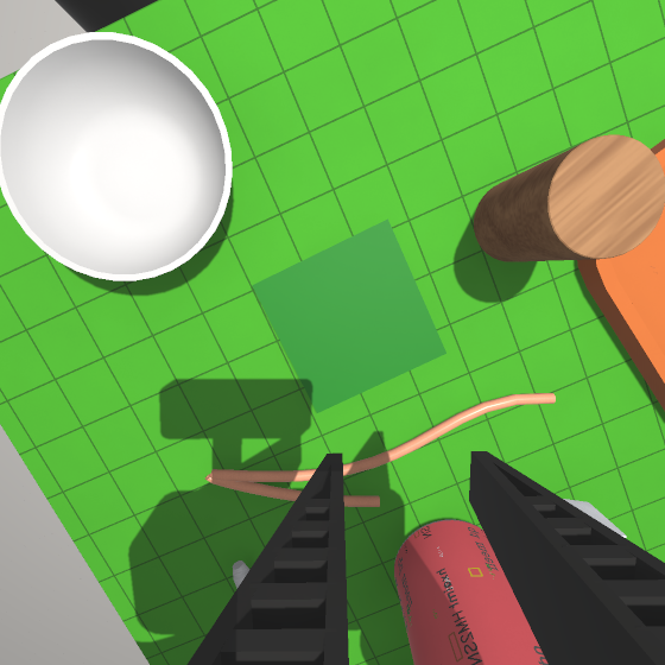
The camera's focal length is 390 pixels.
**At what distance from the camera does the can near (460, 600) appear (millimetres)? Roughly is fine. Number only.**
180

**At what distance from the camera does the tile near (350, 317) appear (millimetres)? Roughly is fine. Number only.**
215

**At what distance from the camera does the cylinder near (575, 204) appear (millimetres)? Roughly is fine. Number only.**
140

